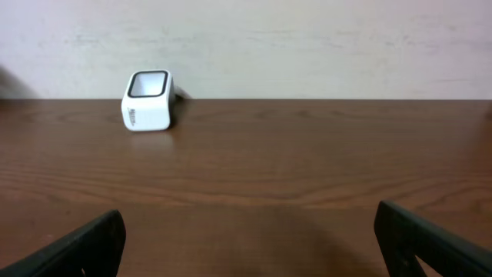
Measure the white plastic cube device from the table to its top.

The white plastic cube device rises 8.6 centimeters from the table.

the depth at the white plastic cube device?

The z-distance from the camera to the white plastic cube device is 45.6 centimeters.

